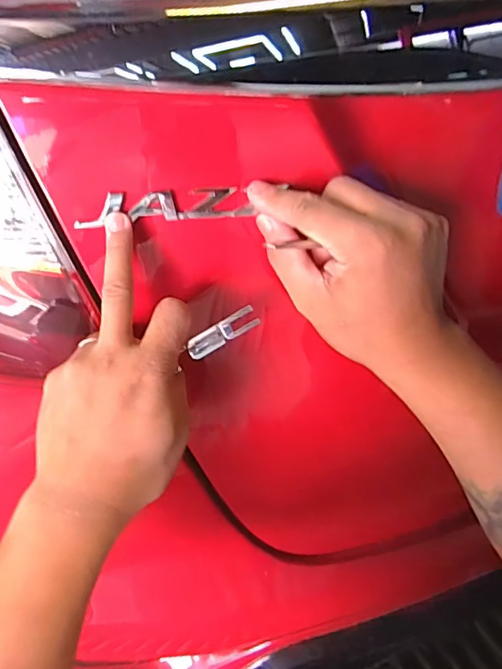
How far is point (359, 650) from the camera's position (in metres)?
0.986

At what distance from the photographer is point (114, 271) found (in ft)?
1.012

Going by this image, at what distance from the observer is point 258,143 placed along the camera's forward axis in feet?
1.982

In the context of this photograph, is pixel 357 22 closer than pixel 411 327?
No

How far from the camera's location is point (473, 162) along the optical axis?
0.465m

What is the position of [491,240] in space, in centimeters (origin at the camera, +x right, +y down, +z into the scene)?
(20.4, -8.1, 47.8)

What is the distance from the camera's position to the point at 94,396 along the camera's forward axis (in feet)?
0.933

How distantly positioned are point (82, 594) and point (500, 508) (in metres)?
0.255

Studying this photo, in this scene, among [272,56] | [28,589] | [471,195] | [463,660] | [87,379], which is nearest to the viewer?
[28,589]

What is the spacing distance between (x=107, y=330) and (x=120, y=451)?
0.075 m

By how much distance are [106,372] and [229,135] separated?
401 millimetres

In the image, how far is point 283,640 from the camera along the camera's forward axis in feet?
1.977

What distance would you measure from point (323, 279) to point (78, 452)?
183 mm

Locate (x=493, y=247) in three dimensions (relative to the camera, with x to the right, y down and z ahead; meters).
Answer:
(0.206, -0.075, 0.479)

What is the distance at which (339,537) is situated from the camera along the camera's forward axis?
0.594 metres

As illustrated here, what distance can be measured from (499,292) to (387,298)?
9.01 inches

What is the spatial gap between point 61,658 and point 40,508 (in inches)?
3.05

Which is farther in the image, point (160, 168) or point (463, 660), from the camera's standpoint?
point (463, 660)

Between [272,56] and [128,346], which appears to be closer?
[128,346]

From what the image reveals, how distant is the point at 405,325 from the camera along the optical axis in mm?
320

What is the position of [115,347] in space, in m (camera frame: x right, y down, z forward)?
(-0.086, 0.009, 0.298)

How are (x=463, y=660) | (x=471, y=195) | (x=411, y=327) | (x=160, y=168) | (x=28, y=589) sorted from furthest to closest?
(x=463, y=660) > (x=160, y=168) > (x=471, y=195) > (x=411, y=327) > (x=28, y=589)

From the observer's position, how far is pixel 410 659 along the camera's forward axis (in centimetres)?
99.3
